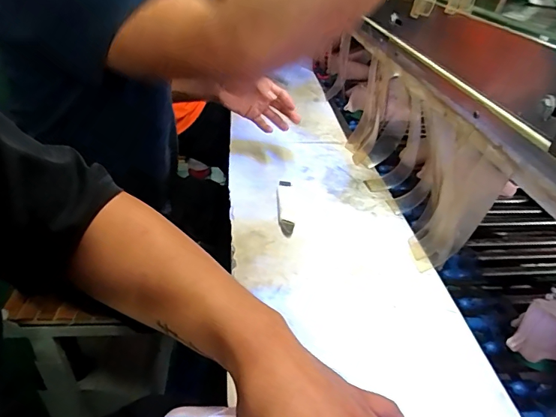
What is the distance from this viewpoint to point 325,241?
66.0 centimetres

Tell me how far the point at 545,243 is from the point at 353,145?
0.430 metres

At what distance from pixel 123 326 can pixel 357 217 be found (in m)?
0.495

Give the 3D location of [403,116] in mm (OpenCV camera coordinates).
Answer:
(365, -267, 1229)

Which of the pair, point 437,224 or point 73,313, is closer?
point 437,224

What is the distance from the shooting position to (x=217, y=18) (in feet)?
1.291

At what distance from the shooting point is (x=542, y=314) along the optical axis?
0.501m

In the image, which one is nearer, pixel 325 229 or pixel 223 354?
pixel 223 354

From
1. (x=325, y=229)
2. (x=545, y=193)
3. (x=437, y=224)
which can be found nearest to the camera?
(x=545, y=193)

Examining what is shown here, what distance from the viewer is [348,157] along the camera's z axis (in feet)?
3.037

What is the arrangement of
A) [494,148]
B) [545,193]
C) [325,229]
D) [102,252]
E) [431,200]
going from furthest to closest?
1. [431,200]
2. [325,229]
3. [494,148]
4. [545,193]
5. [102,252]

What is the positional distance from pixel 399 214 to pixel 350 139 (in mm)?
320

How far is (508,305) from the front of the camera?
0.621 m

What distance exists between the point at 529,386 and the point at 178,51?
21.77 inches

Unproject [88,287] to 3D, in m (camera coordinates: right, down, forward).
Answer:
(-0.171, 0.071, 0.386)

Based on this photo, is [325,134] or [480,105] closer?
[480,105]

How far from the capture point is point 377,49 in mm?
897

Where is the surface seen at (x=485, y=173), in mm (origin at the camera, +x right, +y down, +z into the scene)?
(256, -43, 520)

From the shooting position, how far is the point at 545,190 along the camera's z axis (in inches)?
16.28

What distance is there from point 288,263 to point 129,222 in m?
0.278

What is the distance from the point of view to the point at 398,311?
545 millimetres

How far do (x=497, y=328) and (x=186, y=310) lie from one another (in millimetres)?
457

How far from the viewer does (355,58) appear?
1.683 m
